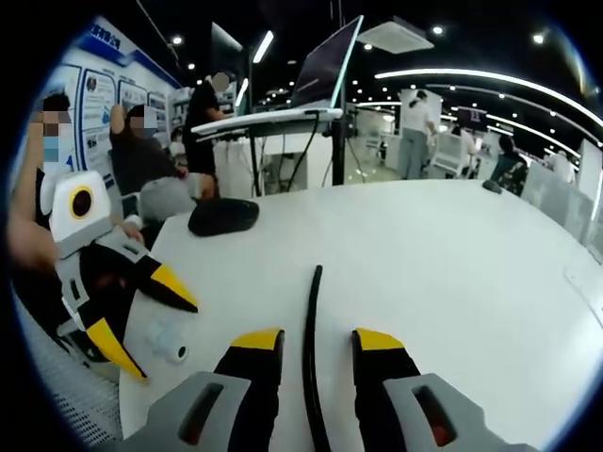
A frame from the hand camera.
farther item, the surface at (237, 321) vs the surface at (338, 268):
the surface at (338, 268)
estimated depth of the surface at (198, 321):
12.6 centimetres
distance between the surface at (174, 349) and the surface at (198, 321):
3.1 centimetres
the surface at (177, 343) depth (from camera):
10.5 centimetres
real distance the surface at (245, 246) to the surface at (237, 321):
9.9 centimetres
